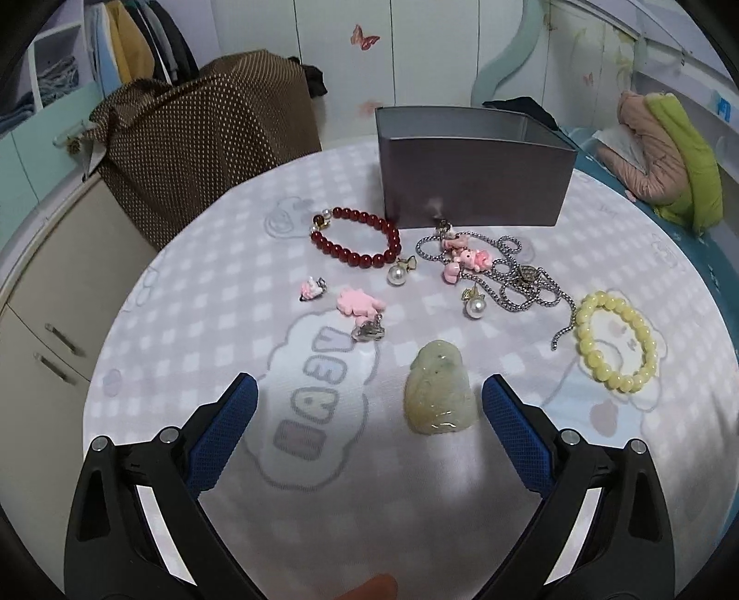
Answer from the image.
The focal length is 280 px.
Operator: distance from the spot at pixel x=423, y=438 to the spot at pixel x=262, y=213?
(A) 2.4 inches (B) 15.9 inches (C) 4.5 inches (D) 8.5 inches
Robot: (D)
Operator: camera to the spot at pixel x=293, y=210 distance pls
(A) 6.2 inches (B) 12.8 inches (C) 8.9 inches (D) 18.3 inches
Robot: (C)
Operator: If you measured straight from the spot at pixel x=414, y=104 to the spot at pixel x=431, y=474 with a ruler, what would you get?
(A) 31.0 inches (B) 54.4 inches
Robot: (B)
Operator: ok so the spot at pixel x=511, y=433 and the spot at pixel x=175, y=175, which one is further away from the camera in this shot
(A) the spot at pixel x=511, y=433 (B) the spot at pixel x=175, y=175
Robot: (B)
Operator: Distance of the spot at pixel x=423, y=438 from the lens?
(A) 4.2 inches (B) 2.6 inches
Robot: (A)
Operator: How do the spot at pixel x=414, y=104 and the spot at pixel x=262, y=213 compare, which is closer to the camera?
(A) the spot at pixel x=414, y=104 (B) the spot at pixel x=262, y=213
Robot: (B)
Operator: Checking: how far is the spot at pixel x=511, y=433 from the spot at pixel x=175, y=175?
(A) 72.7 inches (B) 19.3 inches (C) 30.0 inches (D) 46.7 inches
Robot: (C)
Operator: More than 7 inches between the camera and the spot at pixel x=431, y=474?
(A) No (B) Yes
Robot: (A)
